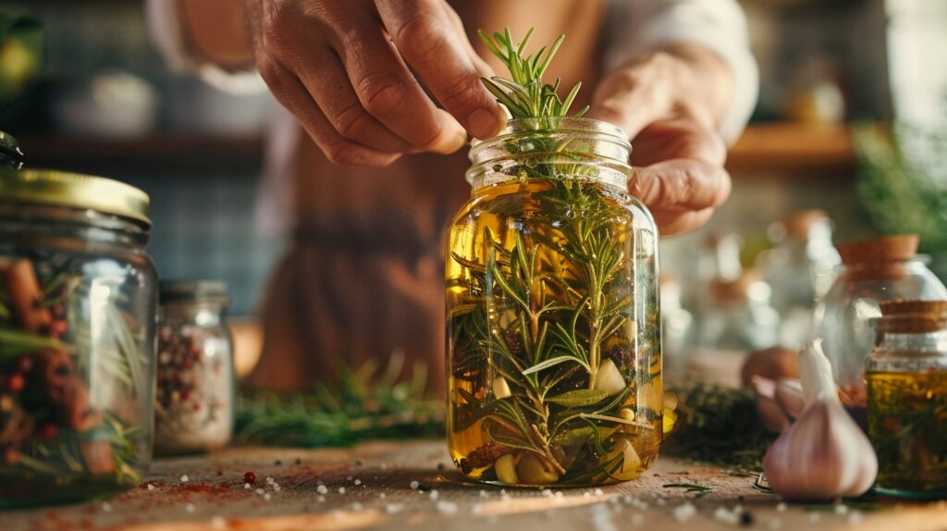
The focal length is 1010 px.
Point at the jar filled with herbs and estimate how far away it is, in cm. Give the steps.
Pixel: (552, 300)
Edge pixels: (541, 54), (559, 482)
Span in the image = sqrt((559 - 541)**2 + (482 - 54)**2) = 428 px
Real span ~ 16.7 cm
Depth = focal length * real span / span in the image = 1010 * 16.7 / 428 = 39.4 cm
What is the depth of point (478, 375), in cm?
39.8
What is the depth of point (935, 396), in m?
0.371
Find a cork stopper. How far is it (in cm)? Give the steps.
Pixel: (879, 249)
Edge pixels: (839, 254), (916, 245)
Span in the image = sqrt((916 - 839)**2 + (254 - 245)**2) = 78 px
Real span ~ 3.7 cm
Depth = focal length * real span / span in the image = 1010 * 3.7 / 78 = 47.9 cm
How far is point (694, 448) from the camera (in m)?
0.493
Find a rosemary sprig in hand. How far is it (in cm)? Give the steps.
Pixel: (527, 79)
Edge pixels: (481, 30), (559, 117)
Span in the image = sqrt((559 - 481)**2 + (117 - 30)**2) = 117 px
Real span ~ 4.8 cm
Depth = focal length * real span / span in the image = 1010 * 4.8 / 117 = 41.4 cm
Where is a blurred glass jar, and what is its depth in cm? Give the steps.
Pixel: (192, 369)
Edge pixels: (190, 452), (196, 280)
Span in the image = sqrt((196 - 190)**2 + (452 - 280)**2) = 172 px
Real span ~ 8.5 cm
Depth = focal length * real span / span in the image = 1010 * 8.5 / 172 = 49.9 cm
